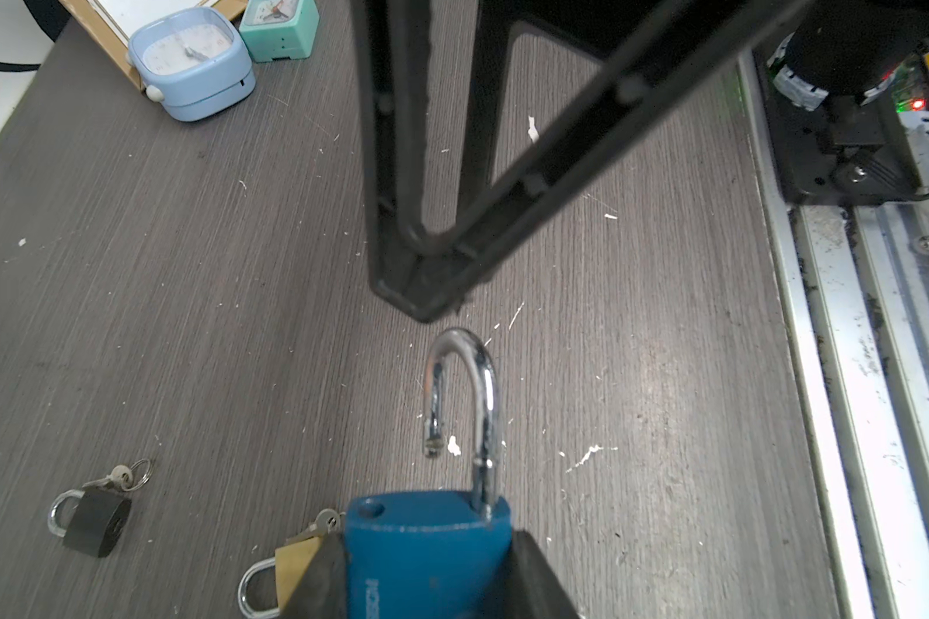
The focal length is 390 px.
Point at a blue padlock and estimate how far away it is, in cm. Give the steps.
Location: (428, 543)
Edges: (349, 506), (505, 500)
Size in pixels = sqrt((505 - 349)^2 + (506 - 500)^2) = 156 px
Actual size: about 3.6 cm
Depth = focal length * actual size / size in pixels = 390 * 3.6 / 156 = 9.0 cm
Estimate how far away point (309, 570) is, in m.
0.078
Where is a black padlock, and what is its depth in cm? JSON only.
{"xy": [93, 531], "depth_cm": 24.1}
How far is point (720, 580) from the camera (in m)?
0.199
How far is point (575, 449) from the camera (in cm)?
22.9
